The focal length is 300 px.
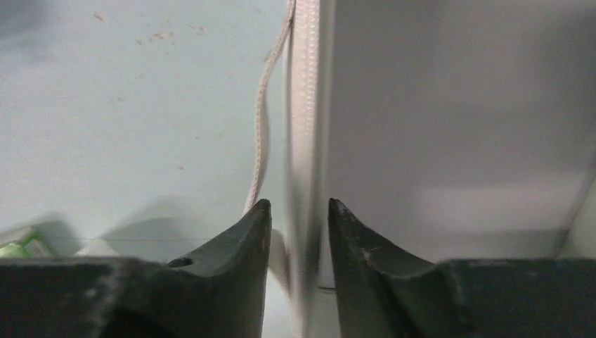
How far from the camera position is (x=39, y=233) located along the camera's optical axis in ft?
0.634

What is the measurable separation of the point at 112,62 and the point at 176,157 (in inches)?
2.35

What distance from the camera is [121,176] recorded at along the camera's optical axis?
0.602 ft

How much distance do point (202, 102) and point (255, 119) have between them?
0.031m

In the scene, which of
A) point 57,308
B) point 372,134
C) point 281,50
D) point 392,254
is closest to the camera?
point 57,308

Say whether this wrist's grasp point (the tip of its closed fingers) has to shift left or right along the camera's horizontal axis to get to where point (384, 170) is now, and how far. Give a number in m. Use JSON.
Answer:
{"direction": "right", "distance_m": 0.055}

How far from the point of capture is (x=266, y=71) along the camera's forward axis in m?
0.167

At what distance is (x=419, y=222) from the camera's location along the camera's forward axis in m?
0.220

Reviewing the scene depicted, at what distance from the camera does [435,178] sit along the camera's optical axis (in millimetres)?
204

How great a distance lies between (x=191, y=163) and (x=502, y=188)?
0.707 feet

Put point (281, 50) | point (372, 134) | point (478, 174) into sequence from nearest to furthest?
point (281, 50) → point (372, 134) → point (478, 174)

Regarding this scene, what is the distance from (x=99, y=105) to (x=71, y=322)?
16.8cm

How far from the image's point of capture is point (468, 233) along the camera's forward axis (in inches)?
9.10

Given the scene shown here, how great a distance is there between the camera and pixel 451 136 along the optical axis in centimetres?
19.2

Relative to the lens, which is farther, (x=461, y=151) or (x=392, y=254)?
(x=461, y=151)

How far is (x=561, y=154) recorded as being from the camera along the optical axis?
0.209 meters

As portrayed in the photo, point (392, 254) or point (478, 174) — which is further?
point (478, 174)

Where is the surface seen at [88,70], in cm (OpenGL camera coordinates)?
(-11.1, 5.2, -15.7)

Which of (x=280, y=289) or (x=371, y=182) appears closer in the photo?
(x=371, y=182)

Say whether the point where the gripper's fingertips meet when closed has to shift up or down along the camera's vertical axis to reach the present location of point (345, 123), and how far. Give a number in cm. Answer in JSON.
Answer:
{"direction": "up", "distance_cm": 4.5}

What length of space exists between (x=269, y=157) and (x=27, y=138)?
5.36 inches

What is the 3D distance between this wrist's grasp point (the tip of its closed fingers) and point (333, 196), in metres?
0.055

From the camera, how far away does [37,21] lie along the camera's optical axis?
0.146m

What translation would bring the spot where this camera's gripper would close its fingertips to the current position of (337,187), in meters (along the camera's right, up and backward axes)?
(0.024, 0.006, -0.048)

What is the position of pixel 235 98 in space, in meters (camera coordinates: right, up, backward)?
(-0.037, 0.041, -0.171)

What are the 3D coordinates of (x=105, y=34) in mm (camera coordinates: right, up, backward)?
(-99, 69, -151)

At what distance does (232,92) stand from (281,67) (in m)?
0.031
